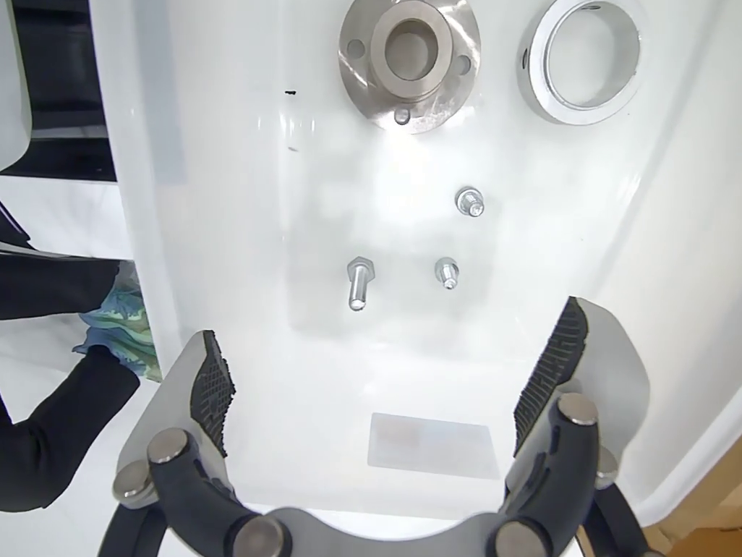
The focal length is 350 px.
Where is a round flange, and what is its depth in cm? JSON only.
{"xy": [419, 11], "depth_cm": 11.4}
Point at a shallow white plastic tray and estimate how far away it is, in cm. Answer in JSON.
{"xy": [701, 213], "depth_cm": 16.9}
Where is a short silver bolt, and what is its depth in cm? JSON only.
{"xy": [448, 271], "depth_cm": 18.1}
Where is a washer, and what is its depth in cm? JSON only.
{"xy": [611, 3], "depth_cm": 12.0}
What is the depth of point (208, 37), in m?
0.137
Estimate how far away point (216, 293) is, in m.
0.202
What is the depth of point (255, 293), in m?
0.201
